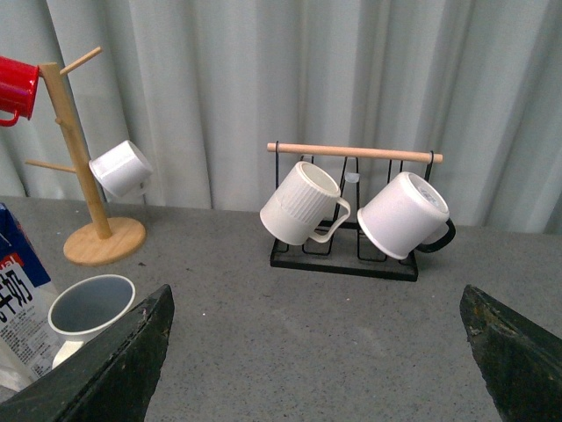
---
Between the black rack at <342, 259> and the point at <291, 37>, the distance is 14.0 inches.
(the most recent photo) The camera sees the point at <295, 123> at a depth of 24.1 inches.
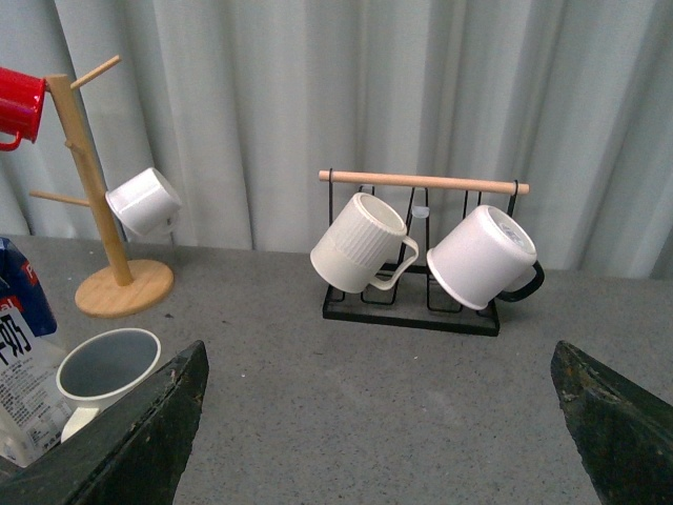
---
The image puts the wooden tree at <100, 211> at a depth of 21.1 inches.
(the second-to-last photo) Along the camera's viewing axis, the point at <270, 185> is 25.4 inches out.
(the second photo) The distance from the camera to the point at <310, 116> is 22.4 inches.
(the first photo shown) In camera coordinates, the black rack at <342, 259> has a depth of 22.0 inches.
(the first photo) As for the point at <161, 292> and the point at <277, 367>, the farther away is the point at <277, 367>.
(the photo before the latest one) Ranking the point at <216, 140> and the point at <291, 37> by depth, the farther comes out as the point at <216, 140>.
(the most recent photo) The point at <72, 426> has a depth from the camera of 12.4 inches.
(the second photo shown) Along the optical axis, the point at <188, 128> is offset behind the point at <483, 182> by 4.0 inches.
